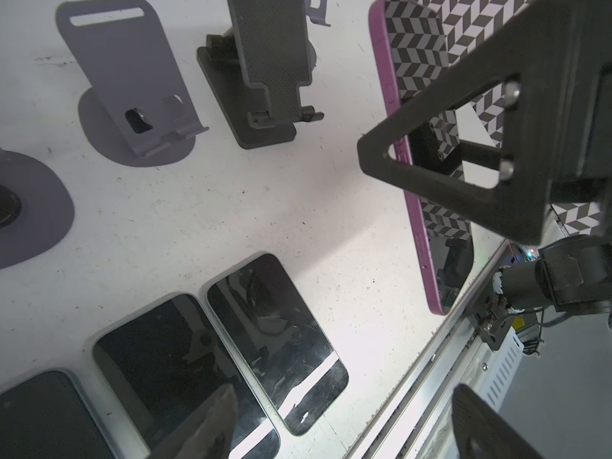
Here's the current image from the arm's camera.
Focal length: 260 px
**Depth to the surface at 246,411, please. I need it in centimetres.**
20.5 centimetres

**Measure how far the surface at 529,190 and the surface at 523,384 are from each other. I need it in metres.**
0.412 metres

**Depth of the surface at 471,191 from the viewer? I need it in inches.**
3.6 inches

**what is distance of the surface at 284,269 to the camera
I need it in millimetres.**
256 millimetres

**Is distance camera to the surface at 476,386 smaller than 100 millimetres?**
no

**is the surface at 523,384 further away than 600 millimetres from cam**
no

